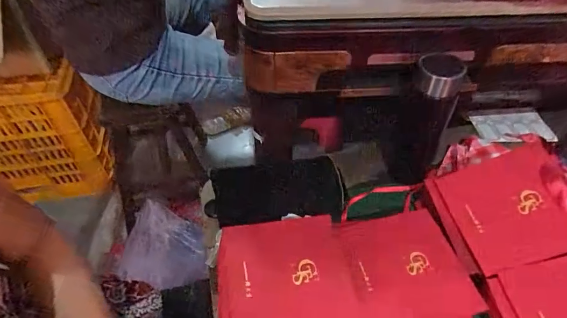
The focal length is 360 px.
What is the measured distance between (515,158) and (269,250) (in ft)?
1.094

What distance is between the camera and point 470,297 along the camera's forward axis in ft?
1.395

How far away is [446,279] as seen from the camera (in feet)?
1.442

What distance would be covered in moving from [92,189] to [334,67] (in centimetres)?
92.5

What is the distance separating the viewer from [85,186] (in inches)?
42.87

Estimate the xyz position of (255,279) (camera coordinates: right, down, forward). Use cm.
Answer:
(-3.3, 14.5, 42.9)

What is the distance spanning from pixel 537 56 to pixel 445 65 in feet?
0.450

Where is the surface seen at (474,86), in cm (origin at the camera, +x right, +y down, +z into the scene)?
(28.0, -10.6, 51.9)

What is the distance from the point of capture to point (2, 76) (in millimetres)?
880

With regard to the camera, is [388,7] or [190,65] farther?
[190,65]

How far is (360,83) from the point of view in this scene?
49.7cm

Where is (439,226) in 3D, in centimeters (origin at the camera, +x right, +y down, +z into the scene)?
(20.7, 9.0, 47.2)

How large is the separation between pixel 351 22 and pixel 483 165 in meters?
0.255

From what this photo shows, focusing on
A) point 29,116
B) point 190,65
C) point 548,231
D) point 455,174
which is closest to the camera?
point 548,231

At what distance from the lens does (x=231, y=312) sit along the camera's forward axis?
422 mm

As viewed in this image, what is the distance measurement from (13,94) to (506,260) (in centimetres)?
107.5

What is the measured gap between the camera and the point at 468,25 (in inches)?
17.43

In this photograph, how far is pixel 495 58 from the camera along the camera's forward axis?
488 mm

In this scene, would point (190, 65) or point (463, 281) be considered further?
point (190, 65)

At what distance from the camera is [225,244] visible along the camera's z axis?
0.436 m

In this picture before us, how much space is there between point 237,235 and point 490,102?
451 millimetres

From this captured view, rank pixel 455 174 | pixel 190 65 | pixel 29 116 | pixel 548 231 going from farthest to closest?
pixel 29 116 > pixel 190 65 > pixel 455 174 > pixel 548 231

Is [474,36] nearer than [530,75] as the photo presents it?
Yes
